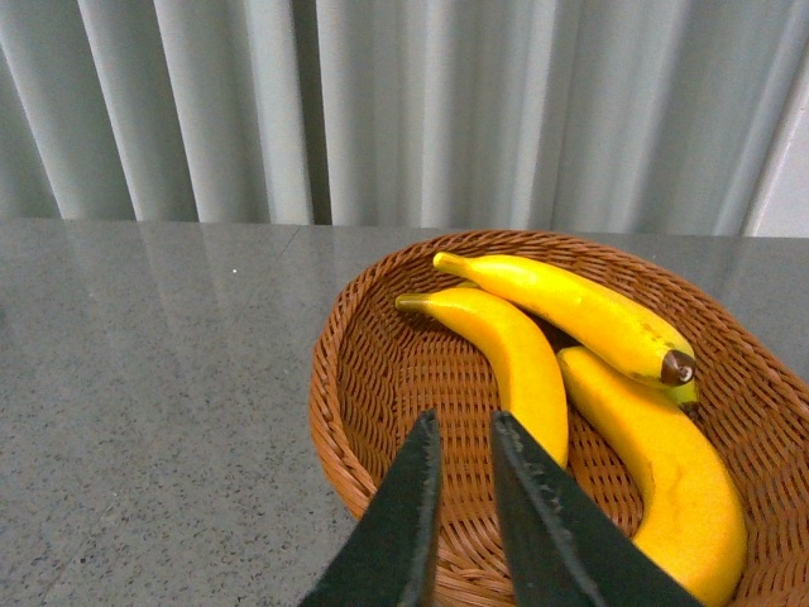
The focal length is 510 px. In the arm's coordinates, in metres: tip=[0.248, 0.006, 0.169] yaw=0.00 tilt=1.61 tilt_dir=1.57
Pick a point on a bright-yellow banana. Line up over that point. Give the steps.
Bright-yellow banana: pixel (611, 323)
Where the gripper would land: below the image
Gap right in the image ≈ 0.106 m
Gap up in the image ≈ 0.173 m
Image right, in the arm's axes = (cos(yaw), sin(yaw)) = (cos(0.00), sin(0.00)) = (1.000, 0.000)
Image up, in the arm's axes = (-sin(yaw), cos(yaw)) = (0.000, 1.000)
Move = gap right · image right + gap up · image up = 0.106 · (1.000, 0.000) + 0.173 · (0.000, 1.000) = (0.106, 0.173) m
New position = tip + move = (0.248, 0.006) + (0.106, 0.173) = (0.354, 0.179) m
Distance to move = √(0.106² + 0.173²) = 0.203 m
Lined up before moving (within 0.02 m)? 0.203 ≥ 0.02, so no
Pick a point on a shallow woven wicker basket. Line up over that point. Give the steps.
Shallow woven wicker basket: pixel (388, 366)
Where the gripper would land: below the image
Gap right in the image ≈ -0.024 m
Gap up in the image ≈ 0.215 m
Image right, in the arm's axes = (cos(yaw), sin(yaw)) = (cos(0.00), sin(0.00)) = (1.000, 0.000)
Image up, in the arm's axes = (-sin(yaw), cos(yaw)) = (0.000, 1.000)
Move = gap right · image right + gap up · image up = -0.024 · (1.000, 0.000) + 0.215 · (0.000, 1.000) = (-0.024, 0.215) m
New position = tip + move = (0.248, 0.006) + (-0.024, 0.215) = (0.224, 0.221) m
Distance to move = √((-0.024)² + 0.215²) = 0.216 m
Lined up before moving (within 0.02 m)? 0.216 ≥ 0.02, so no
